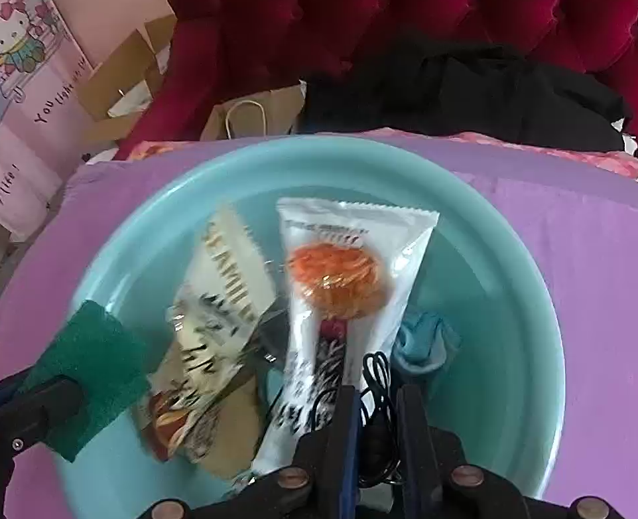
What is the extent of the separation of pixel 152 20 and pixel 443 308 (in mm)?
1257

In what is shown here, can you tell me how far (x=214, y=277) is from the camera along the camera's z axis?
0.573ft

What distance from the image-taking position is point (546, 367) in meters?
0.140

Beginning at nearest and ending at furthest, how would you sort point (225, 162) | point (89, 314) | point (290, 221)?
point (89, 314) < point (290, 221) < point (225, 162)

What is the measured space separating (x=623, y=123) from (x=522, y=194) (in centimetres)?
64.2

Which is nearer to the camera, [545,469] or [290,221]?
[545,469]

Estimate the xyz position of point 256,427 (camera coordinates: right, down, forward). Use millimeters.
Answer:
(-38, 95, 221)

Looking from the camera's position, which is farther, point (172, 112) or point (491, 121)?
point (172, 112)

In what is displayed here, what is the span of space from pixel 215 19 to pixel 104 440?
0.916 metres

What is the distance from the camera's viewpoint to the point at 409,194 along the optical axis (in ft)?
0.706

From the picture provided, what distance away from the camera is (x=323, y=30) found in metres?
0.782

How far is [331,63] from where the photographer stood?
0.836m

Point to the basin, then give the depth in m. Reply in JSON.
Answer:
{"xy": [518, 296], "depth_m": 0.164}

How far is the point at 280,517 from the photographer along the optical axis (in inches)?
2.57

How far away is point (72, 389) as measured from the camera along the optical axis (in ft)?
0.447

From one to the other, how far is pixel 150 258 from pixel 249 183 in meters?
0.079

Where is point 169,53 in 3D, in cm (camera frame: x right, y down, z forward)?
(-38.7, -51.4, 88.4)

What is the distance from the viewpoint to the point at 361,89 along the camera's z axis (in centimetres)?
67.7
